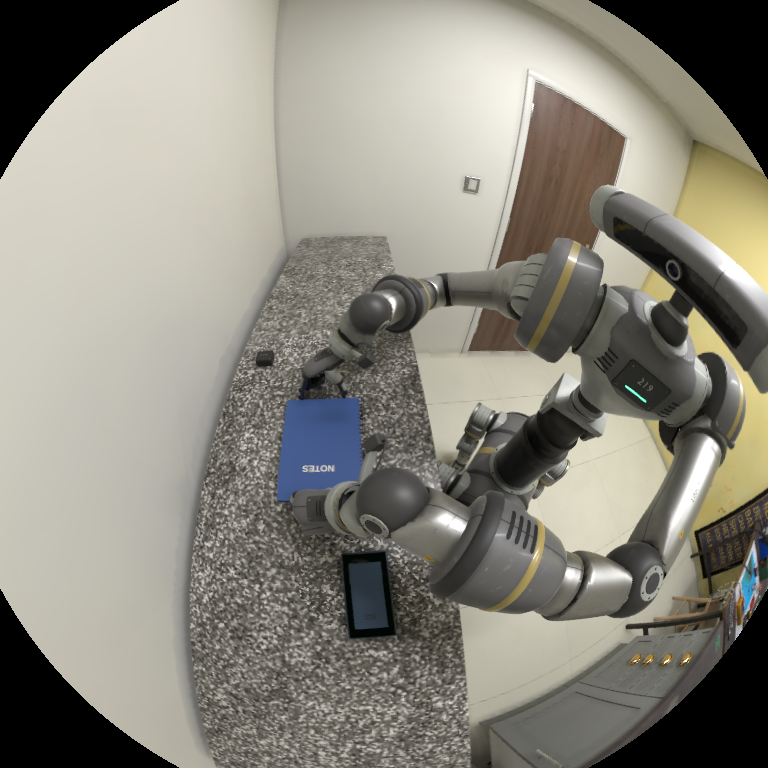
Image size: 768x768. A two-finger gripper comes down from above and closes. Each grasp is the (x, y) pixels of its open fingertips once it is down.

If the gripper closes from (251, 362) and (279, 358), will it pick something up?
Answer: Yes

